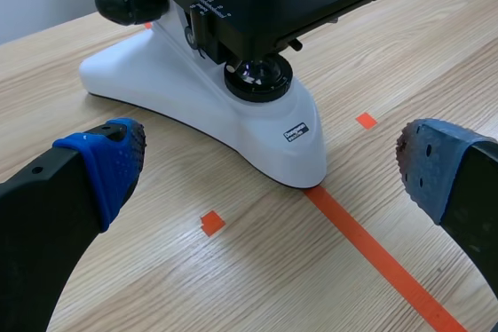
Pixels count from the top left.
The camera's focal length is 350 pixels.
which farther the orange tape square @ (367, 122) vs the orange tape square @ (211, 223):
the orange tape square @ (367, 122)
